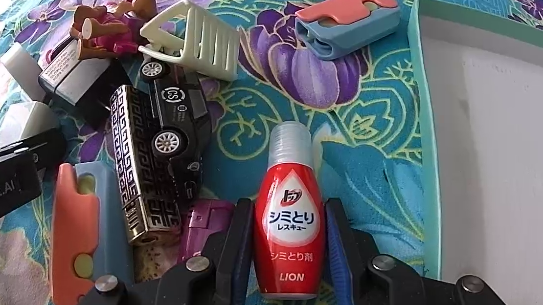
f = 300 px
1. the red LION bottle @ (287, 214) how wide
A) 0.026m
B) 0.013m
A)
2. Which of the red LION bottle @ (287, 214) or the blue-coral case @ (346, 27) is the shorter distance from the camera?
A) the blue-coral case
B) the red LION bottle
B)
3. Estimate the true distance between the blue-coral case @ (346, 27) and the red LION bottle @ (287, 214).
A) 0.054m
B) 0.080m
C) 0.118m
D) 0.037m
C)
